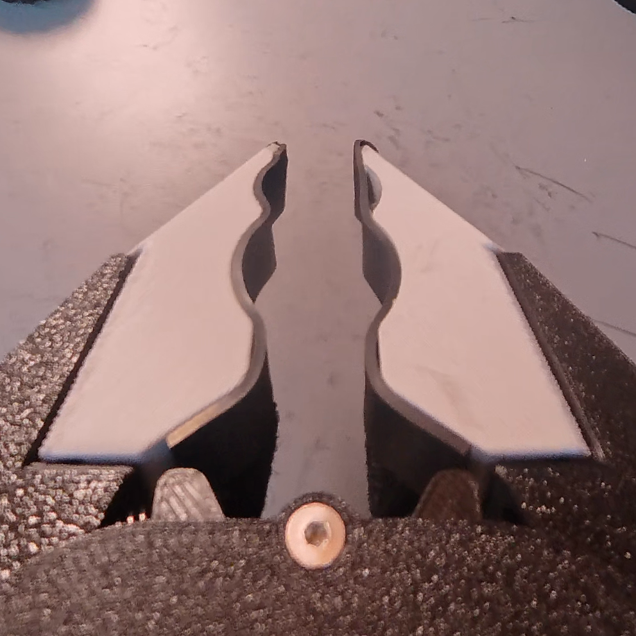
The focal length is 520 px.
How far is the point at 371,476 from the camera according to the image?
6.91 inches

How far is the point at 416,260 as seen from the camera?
0.095m

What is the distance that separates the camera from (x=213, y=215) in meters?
0.105

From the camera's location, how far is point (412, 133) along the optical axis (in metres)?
0.215

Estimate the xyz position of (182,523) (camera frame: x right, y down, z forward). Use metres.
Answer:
(-0.014, 0.020, 0.059)

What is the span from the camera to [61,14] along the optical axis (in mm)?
224

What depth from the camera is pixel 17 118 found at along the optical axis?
0.676 feet

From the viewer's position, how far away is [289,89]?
0.717ft

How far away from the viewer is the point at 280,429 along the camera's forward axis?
178 millimetres

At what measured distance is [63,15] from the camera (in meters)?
0.224
